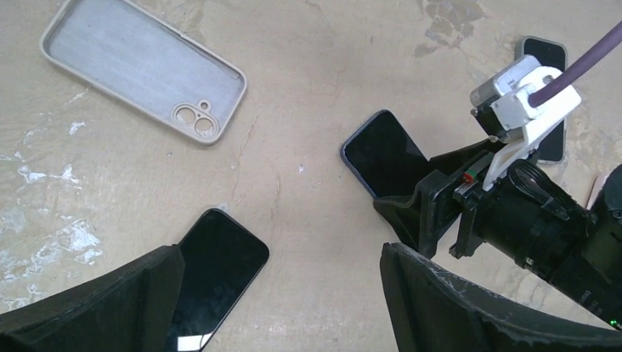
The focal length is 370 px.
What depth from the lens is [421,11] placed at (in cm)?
40.7

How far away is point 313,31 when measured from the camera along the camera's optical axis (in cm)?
36.2

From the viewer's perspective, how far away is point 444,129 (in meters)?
0.41

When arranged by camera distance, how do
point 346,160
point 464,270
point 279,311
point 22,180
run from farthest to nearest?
point 464,270 > point 346,160 > point 279,311 > point 22,180

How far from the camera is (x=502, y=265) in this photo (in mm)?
425

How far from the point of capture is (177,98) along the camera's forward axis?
1.022ft

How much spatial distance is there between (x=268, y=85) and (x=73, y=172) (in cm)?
17.9

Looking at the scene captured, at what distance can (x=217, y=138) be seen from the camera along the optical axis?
0.32 metres

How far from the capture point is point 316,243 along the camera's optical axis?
1.141 feet

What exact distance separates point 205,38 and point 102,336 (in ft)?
0.96

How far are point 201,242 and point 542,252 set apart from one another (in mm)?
254

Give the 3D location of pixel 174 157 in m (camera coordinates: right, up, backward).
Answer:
(-0.117, 0.015, -0.309)

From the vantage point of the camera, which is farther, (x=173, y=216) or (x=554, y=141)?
(x=554, y=141)

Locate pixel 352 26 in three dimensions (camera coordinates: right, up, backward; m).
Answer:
(0.041, 0.151, -0.377)

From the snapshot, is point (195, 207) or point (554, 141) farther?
point (554, 141)

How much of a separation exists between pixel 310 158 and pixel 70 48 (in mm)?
219

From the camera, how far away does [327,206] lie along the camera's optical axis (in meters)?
0.35

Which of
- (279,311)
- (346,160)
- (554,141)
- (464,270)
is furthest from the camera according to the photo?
(554,141)

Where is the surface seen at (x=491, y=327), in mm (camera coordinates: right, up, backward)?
(34, -28, -67)

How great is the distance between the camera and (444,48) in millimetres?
415

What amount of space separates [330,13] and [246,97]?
125mm

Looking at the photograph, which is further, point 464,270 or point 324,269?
point 464,270

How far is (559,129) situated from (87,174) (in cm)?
51.9
